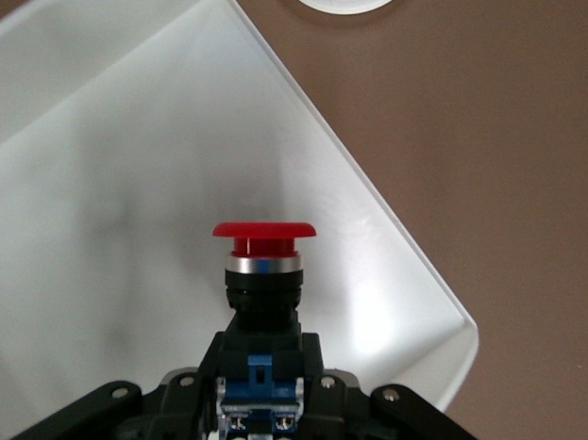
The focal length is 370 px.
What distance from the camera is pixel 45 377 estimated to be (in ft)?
0.799

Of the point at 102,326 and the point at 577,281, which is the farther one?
the point at 577,281

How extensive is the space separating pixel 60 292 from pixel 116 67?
151 millimetres

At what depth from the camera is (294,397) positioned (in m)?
0.118

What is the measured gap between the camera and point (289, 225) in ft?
0.457

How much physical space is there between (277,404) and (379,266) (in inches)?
5.50

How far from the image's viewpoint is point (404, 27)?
34.2cm

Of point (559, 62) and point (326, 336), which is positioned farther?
point (559, 62)

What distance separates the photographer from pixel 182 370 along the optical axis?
0.410 feet

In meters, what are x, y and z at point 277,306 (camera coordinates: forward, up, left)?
(0.135, -0.032, 0.006)

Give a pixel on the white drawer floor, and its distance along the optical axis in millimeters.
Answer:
[112,175], 236 millimeters

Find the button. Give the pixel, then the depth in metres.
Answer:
(263, 261), 0.134 metres

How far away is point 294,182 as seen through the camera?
24.1 cm

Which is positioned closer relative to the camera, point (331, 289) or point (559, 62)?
point (331, 289)

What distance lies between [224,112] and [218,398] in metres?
0.175

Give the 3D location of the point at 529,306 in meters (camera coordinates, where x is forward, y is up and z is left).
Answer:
(0.332, -0.080, -0.217)

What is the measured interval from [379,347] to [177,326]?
0.437ft

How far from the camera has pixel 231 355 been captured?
12.3 centimetres

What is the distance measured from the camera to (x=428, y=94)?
339 millimetres
